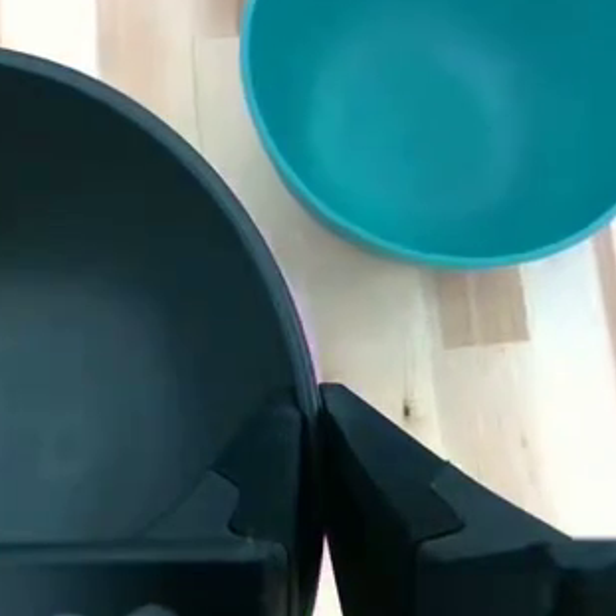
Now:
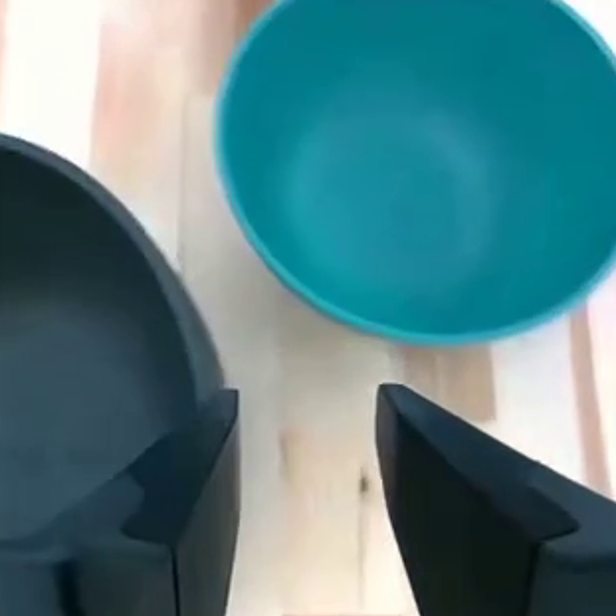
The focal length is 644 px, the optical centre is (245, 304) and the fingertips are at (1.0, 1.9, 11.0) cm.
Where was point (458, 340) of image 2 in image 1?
[490, 263]
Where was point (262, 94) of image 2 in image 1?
[284, 18]
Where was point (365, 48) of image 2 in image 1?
out of view
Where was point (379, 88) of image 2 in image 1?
[397, 9]
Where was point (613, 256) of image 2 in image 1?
out of view
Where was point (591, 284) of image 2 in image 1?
out of view
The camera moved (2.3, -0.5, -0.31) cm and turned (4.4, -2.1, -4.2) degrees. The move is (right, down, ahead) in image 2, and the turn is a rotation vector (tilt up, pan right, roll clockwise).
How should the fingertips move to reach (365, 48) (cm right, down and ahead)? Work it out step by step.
Match in image 1: out of view, so can't triangulate
Depth ≈ 26.6 cm
Right of the camera = (x - centre x) × depth / focal length = (365 - 245) × 26.6 / 644 = 5.0 cm
Down from the camera = (y - centre y) × depth / focal length = (48 - 304) × 26.6 / 644 = -10.6 cm
Offset = (right, down, depth) - fingertips = (5.0, -10.6, 26.6) - (1.0, 1.9, 11.0) = (4.0, -12.5, 15.6) cm
Would closing now pinch that exact spot? no
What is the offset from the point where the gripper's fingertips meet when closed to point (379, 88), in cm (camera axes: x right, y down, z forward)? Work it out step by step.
Match in image 1: (397, 9)
Lens distortion: small
With the camera's turn undone = (397, 9) rotated by (-4.4, 2.1, 4.2) degrees = (436, 77)
Disparity in x = 436 - 379 = 57 px
Pixels from centre = 436 - 245 = 191 px
Depth = (focal length × move right - pixels from centre × move ahead) / disparity = (644 × 2.3 - 191 × (-0.31)) / 57 = (1481.2 - (-59.21)) / 57 = 1540.41 / 57 = 27.0 cm
Right of the camera = (x - centre x) × depth / focal length = (379 - 245) × 27.0 / 644 = 5.6 cm
Down from the camera = (y - centre y) × depth / focal length = (88 - 304) × 27.0 / 644 = -9.1 cm
Offset = (right, down, depth) - fingertips = (5.6, -9.1, 27.0) - (1.0, 1.9, 11.0) = (4.6, -11.0, 16.0) cm
Would closing now pinch that exact spot? no
